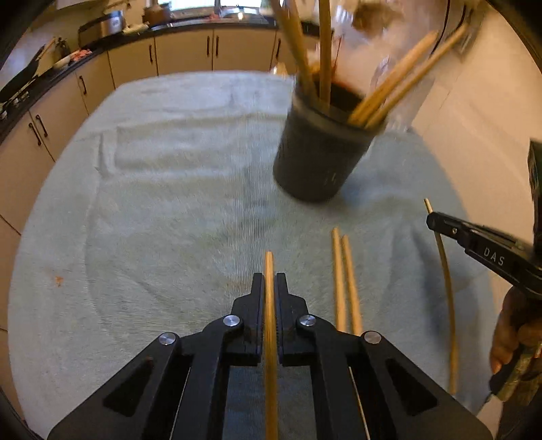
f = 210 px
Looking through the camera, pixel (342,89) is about 15.7 centimetres away.
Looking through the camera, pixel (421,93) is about 27.1 centimetres away.
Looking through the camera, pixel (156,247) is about 15.6 centimetres away.
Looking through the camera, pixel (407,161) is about 29.0 centimetres away.
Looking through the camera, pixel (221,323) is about 7.6 centimetres away.
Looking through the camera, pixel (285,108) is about 29.7 centimetres away.
